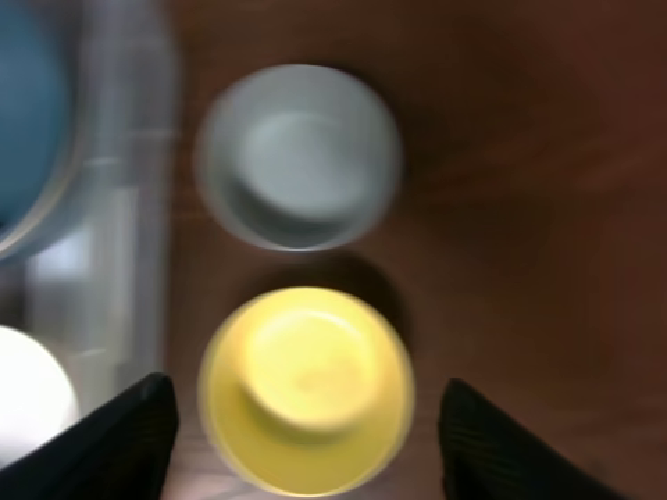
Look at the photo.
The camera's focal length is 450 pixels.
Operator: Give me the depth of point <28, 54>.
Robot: roughly 10.5 in
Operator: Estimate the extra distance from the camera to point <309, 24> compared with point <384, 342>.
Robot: roughly 2.2 in
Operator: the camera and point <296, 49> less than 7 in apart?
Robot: no
